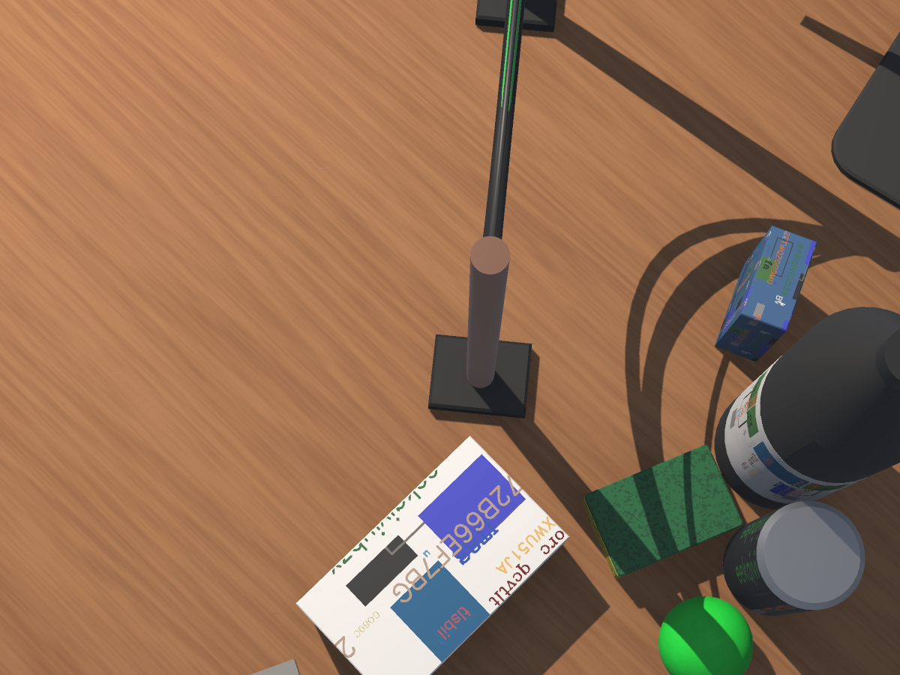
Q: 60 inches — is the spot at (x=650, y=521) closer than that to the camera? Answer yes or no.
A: Yes.
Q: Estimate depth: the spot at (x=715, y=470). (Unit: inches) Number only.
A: 38.3
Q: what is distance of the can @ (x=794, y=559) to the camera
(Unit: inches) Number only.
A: 34.2
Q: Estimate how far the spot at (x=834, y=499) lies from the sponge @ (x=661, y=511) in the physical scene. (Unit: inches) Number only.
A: 5.1
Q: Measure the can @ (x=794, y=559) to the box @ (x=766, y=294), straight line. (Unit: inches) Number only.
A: 6.8
